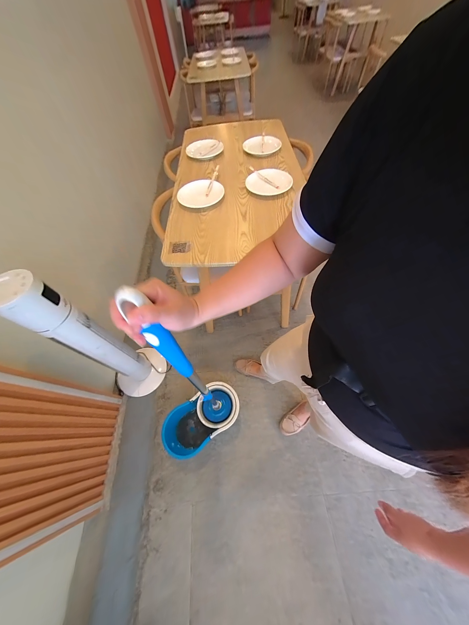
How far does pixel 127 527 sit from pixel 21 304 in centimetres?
104.7

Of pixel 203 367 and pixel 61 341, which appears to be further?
pixel 203 367

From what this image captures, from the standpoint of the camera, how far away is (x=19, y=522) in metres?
0.591

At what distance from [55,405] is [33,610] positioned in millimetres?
701

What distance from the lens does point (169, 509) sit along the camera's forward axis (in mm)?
899

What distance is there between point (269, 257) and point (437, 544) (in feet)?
1.697

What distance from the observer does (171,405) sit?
111.1cm

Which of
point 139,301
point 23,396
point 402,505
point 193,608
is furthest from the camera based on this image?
point 402,505

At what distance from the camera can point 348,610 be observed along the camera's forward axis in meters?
0.701

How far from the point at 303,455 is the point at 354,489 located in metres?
0.233

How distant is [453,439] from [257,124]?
1550 millimetres

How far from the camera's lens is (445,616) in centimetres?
70.3

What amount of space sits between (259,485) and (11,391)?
1020 millimetres

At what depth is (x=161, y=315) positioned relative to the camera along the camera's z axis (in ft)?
0.738

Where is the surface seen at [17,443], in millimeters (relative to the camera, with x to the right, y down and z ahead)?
(-667, 402, 614)

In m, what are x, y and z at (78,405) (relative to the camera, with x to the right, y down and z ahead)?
(-0.655, 0.391, 0.837)

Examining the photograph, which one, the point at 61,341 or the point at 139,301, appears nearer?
the point at 139,301

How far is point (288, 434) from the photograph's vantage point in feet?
3.233

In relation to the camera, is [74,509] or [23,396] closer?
[23,396]

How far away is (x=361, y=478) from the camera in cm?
89.8

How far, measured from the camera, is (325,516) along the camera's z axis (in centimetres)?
84.7

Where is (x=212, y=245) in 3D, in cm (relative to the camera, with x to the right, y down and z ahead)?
(-7.8, -23.8, 71.5)

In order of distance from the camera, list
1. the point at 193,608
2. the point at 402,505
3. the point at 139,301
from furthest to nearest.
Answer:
the point at 402,505, the point at 193,608, the point at 139,301
